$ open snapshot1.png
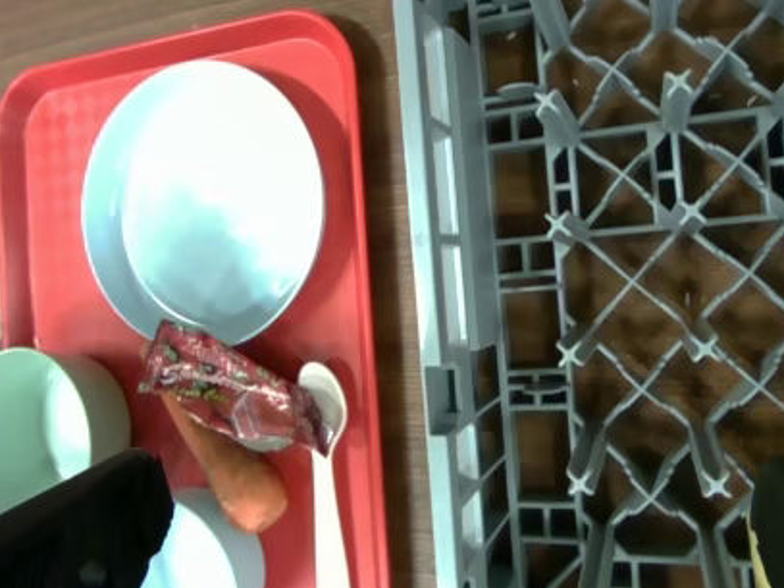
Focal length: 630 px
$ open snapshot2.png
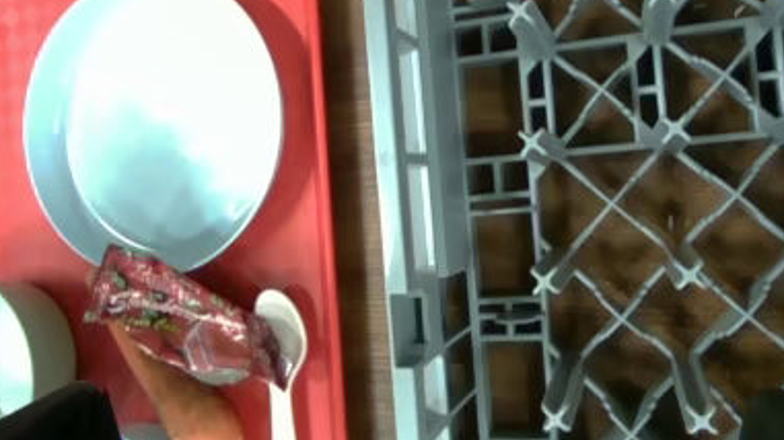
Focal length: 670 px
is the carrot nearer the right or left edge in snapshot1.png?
Left
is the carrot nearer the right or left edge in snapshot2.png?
Left
